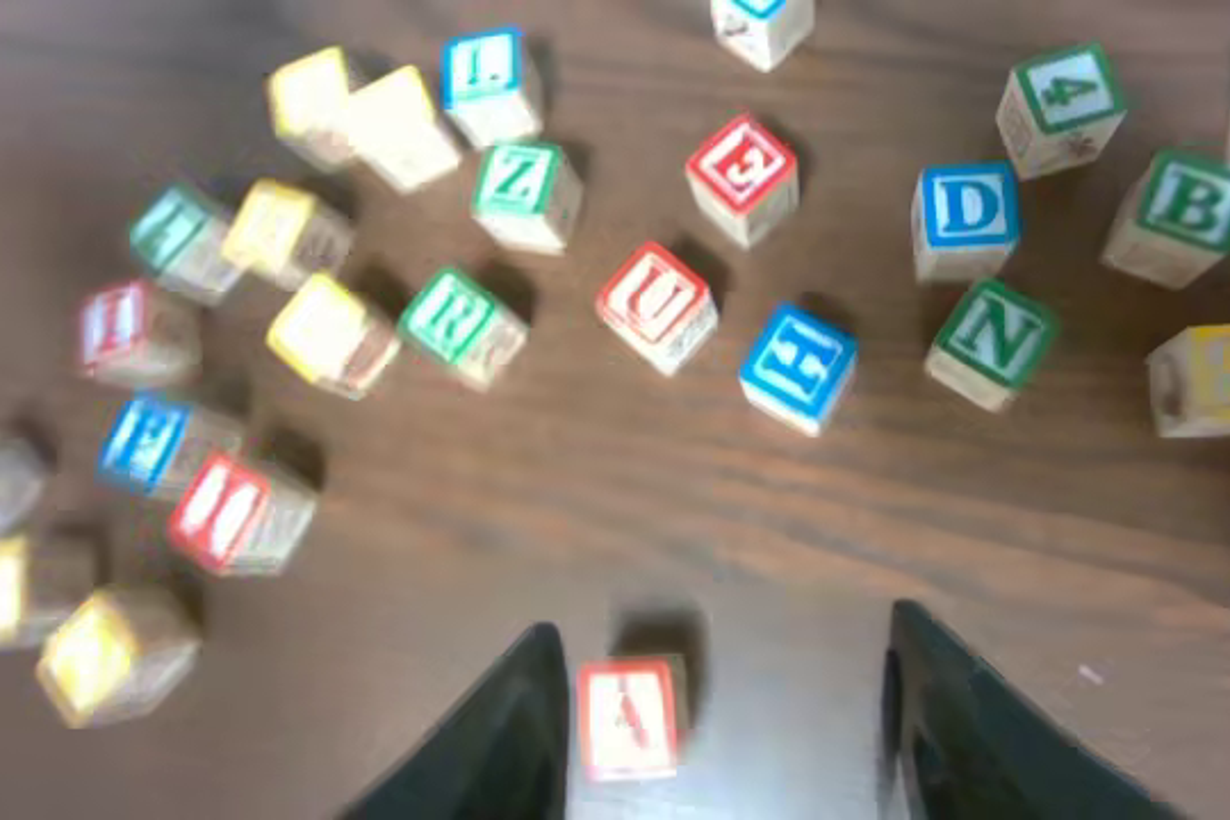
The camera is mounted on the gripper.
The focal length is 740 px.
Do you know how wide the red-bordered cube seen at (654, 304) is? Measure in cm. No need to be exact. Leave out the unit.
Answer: 4
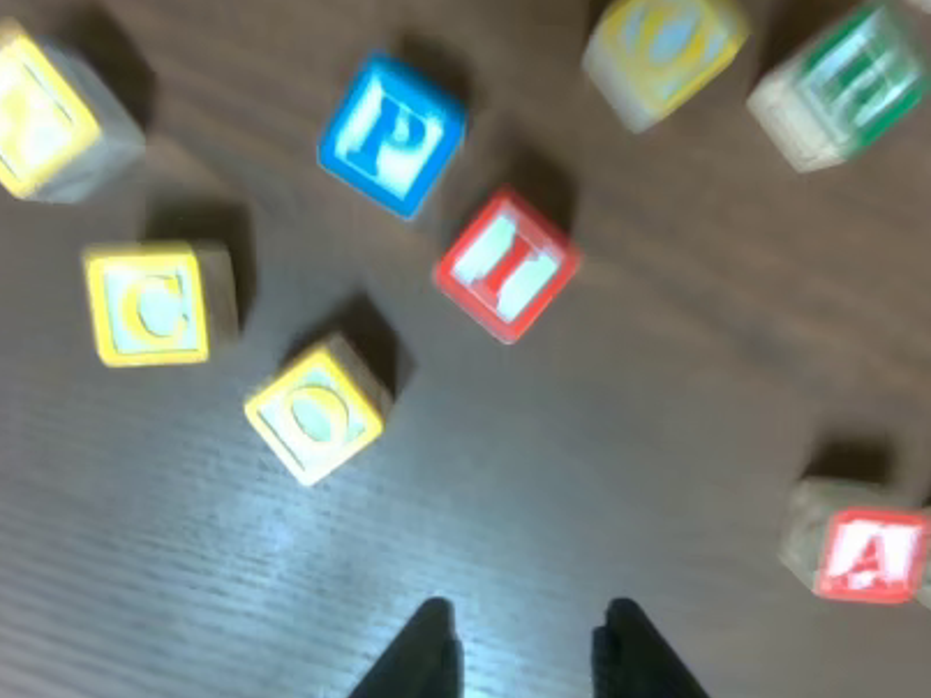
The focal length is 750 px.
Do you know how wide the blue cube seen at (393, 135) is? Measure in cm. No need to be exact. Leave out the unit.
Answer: 3
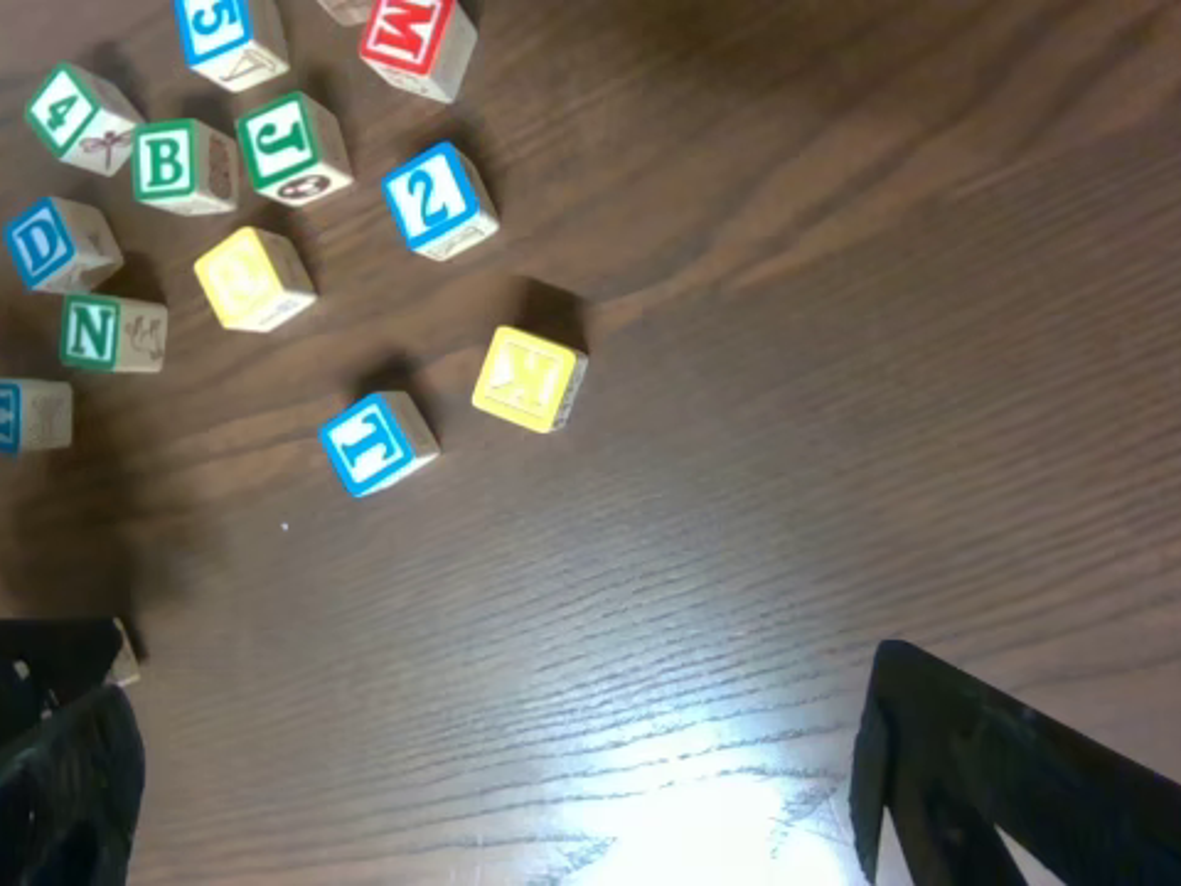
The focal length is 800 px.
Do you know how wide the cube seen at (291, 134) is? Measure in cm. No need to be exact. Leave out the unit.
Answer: 4
